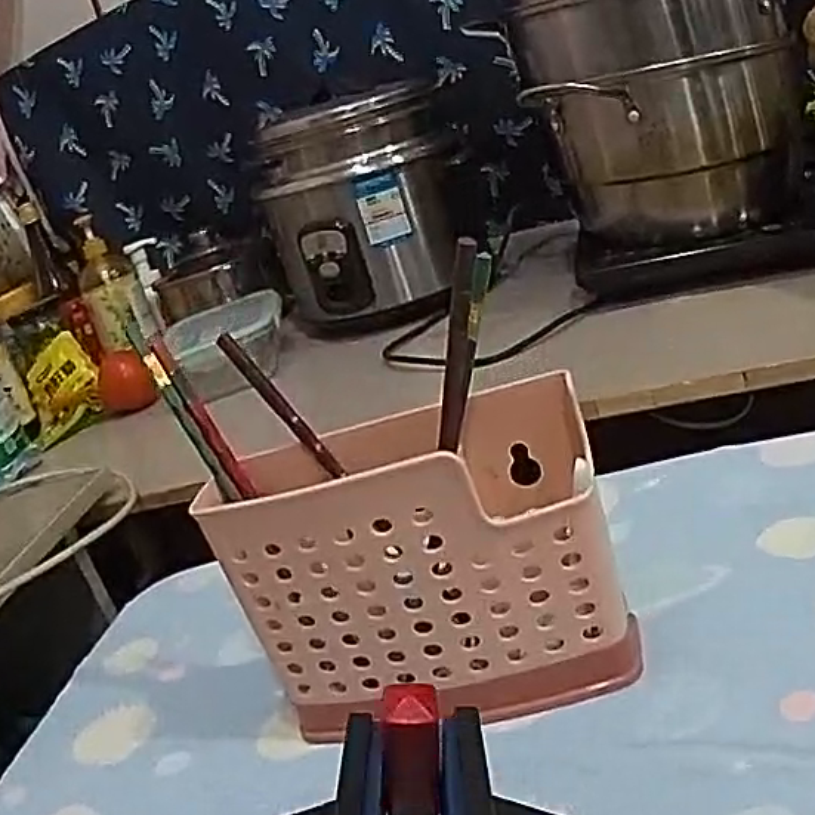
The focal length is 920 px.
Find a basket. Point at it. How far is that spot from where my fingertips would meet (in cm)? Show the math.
Where the fingertips would meet: at (423, 770), depth: about 12.9 cm
Basket: at (463, 568), depth: about 41.8 cm
Forward = object depth - fingertip depth = 41.8 - 12.9 = 28.9 cm
Right of the fingertips: about 2.0 cm
Down from the fingertips: about -1.3 cm
Total distance = sqrt(forward^2 + right^2 + down^2) = sqrt(28.9^2 + 2.0^2 + (-1.3)^2) = 29.0 cm
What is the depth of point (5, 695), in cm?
82.8
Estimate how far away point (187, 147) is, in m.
1.254
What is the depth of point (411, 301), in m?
0.999
